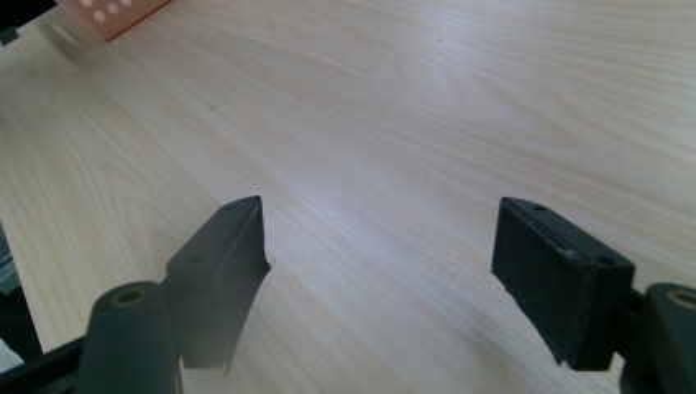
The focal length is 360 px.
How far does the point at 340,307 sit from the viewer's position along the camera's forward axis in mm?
149

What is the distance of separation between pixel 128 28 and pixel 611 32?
421 mm

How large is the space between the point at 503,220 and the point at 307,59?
206 mm

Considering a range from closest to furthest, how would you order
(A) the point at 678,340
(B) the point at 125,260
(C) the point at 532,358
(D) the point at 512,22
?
(A) the point at 678,340 → (C) the point at 532,358 → (B) the point at 125,260 → (D) the point at 512,22

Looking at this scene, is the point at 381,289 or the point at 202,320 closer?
the point at 202,320

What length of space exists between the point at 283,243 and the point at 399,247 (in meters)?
0.057

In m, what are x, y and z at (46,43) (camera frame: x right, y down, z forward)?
(-0.342, -0.174, 0.403)

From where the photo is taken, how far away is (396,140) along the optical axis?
19.4 centimetres

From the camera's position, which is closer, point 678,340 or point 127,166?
point 678,340

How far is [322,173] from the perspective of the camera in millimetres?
193

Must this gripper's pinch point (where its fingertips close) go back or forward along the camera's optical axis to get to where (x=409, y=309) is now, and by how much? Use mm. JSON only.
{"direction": "forward", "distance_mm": 30}

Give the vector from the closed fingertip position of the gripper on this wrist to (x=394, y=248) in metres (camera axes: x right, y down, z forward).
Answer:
(0.012, 0.017, 0.047)

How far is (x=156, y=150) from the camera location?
24.0 cm

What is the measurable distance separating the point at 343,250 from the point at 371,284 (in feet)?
0.070

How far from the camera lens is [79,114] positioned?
29.3 cm

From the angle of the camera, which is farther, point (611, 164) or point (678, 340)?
point (611, 164)

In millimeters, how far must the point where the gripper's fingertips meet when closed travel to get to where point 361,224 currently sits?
58

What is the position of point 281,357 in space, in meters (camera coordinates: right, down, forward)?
(-0.026, 0.065, 0.143)

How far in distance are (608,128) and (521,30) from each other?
9.0 cm

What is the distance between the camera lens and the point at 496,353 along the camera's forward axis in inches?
4.98

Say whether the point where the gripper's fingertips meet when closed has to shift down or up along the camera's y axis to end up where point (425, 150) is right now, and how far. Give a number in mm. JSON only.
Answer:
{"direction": "up", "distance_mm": 31}

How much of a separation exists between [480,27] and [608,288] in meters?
0.213

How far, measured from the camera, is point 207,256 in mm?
70

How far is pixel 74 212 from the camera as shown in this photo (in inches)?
8.80

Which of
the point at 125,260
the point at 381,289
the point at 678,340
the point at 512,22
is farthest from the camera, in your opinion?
the point at 512,22

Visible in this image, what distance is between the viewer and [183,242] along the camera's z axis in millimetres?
189

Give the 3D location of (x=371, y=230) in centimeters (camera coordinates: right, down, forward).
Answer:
(1.1, 1.6, 16.7)
